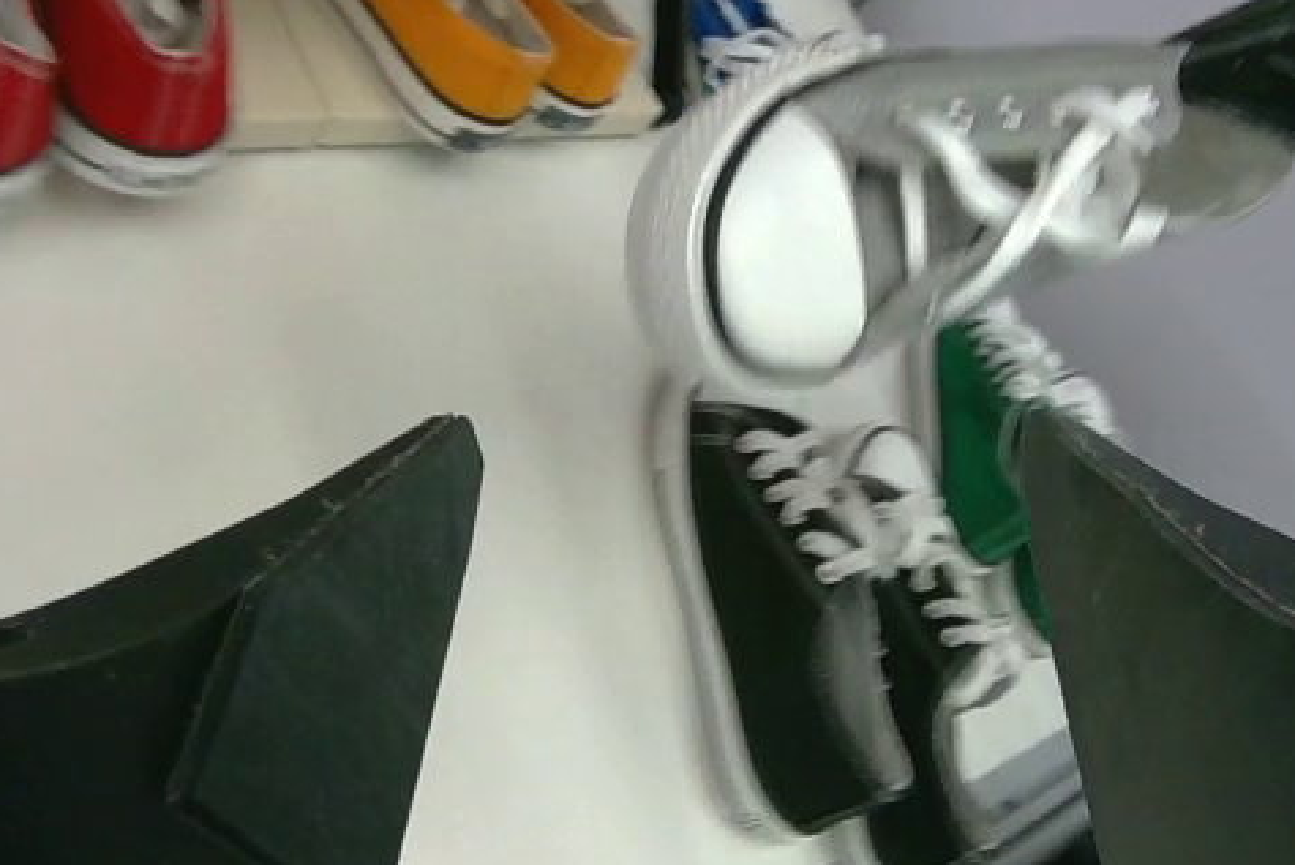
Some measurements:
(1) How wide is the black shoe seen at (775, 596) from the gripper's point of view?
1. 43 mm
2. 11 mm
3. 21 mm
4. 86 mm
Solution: 4
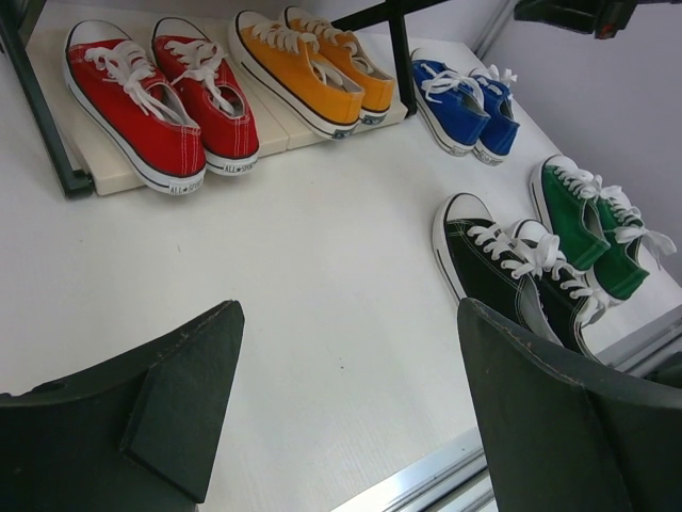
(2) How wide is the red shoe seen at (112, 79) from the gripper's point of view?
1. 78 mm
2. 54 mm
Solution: 1
